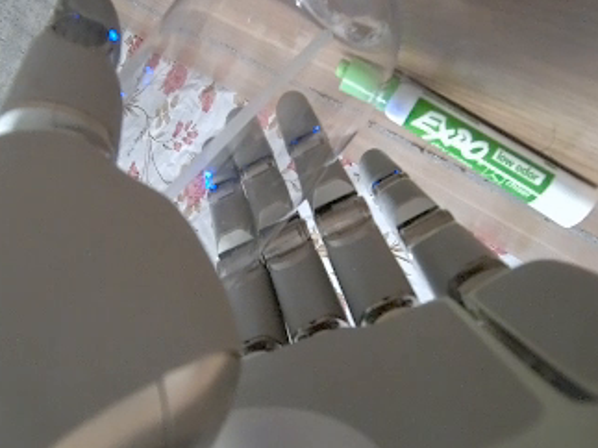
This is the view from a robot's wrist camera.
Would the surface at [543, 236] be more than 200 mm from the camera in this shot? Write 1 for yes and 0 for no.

1

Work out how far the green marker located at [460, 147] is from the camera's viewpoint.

195 mm

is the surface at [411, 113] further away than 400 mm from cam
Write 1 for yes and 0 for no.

0

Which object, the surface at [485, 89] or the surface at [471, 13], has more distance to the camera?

the surface at [485, 89]

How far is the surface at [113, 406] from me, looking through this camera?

41 mm

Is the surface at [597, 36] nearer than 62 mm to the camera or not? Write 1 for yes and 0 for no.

0

